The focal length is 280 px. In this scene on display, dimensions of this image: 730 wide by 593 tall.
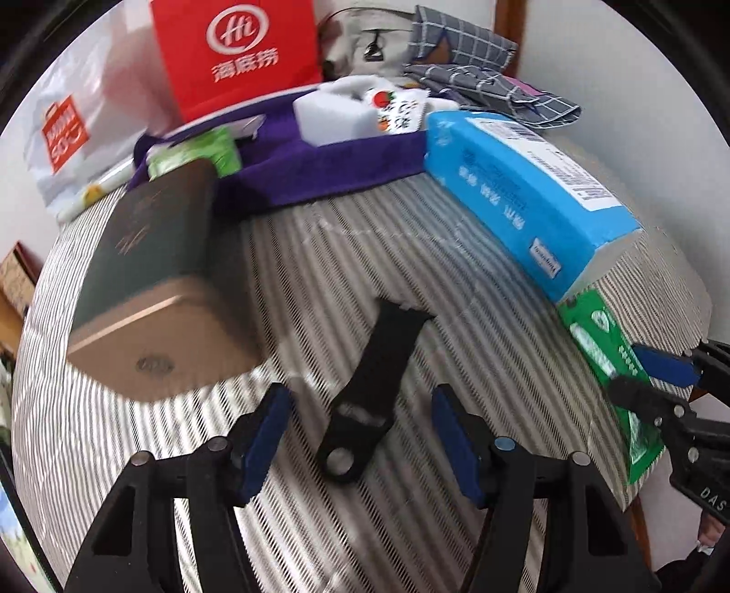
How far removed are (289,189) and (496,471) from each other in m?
0.20

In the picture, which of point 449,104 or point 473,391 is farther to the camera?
point 449,104

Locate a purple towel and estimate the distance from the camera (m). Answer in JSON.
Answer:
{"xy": [320, 164], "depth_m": 0.174}

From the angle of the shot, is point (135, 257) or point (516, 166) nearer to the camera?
point (135, 257)

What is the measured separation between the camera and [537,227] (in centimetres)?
12.9

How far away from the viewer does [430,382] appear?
127 millimetres

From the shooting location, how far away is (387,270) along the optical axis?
0.16m

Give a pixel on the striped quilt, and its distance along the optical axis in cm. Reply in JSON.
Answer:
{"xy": [456, 282], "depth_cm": 15.4}

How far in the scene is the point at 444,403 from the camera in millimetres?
104

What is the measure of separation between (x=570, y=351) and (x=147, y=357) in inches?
8.41

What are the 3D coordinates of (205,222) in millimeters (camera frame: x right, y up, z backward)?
(-66, 40, -102)

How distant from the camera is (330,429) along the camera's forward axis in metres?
0.12

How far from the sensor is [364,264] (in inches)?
6.40

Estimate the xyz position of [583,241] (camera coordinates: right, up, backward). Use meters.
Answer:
(0.108, 0.037, -0.100)

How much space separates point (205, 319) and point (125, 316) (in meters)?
0.03

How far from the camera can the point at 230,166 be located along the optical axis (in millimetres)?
183

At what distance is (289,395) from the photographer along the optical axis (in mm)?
119

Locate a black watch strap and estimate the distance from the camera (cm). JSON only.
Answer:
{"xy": [370, 392], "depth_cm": 12.4}

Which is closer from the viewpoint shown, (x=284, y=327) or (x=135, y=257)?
(x=135, y=257)

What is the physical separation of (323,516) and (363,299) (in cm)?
11.0
